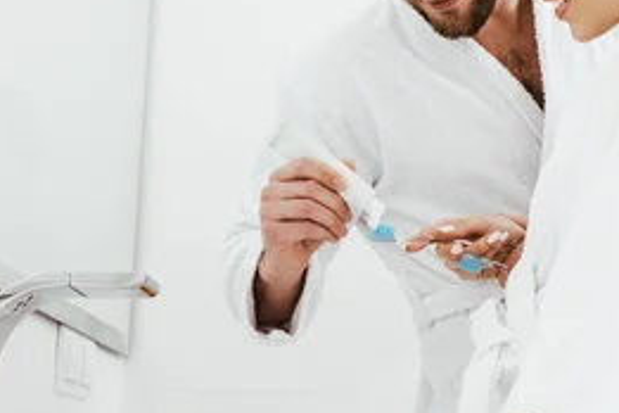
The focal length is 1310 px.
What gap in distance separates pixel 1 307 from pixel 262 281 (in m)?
0.79

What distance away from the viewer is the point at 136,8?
201 cm

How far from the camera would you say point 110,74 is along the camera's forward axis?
6.23ft

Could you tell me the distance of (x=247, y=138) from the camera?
6.59ft

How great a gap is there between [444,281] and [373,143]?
0.72 ft

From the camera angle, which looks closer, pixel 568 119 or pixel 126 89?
pixel 568 119

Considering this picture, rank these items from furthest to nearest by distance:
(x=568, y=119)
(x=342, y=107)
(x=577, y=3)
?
(x=342, y=107), (x=577, y=3), (x=568, y=119)

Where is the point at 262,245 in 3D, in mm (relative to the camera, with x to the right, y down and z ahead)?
(-69, 57, 1904)

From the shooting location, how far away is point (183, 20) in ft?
6.79

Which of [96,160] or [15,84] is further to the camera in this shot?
[96,160]

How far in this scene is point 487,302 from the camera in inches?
69.0

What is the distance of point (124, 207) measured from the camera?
6.43 feet

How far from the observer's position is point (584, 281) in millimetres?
1126

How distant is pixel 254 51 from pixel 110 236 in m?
0.38

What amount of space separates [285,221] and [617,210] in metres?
0.76

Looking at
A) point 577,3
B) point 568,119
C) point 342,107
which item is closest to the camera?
point 568,119

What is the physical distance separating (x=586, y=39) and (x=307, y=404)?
66cm

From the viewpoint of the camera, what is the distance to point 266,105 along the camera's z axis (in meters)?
2.01

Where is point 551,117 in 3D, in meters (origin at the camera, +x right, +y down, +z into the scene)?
(0.33, -0.12, 1.77)

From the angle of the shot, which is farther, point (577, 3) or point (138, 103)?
point (138, 103)

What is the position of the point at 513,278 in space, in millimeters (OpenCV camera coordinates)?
(205, 73, 1319)

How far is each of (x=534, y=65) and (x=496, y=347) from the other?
1.81ft

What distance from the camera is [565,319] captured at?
1.11m
